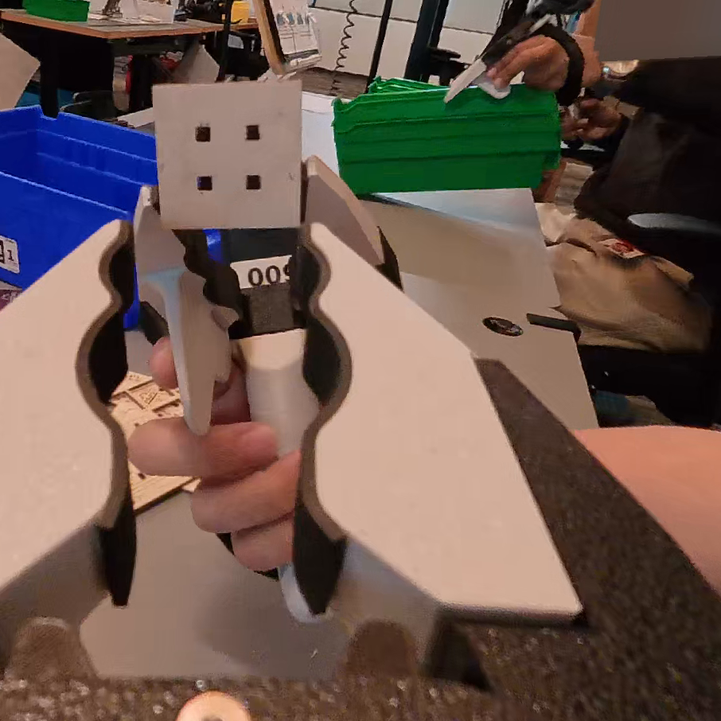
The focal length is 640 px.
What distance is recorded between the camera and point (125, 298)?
11.0cm

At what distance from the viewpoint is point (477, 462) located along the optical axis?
0.09m

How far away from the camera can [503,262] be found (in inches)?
31.13

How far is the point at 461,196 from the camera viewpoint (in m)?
1.03

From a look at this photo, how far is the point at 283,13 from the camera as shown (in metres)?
1.11

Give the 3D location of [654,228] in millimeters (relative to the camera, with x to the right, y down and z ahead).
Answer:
(393, -194, 998)

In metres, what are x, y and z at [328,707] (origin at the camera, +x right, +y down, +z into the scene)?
(-0.003, 0.028, 0.055)

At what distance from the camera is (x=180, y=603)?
0.29 m

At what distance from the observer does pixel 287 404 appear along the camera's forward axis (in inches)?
9.33

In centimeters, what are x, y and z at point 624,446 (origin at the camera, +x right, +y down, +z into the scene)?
(14.0, 4.4, 40.9)

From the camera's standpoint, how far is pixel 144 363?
1.454ft

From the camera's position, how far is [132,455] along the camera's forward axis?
0.22m
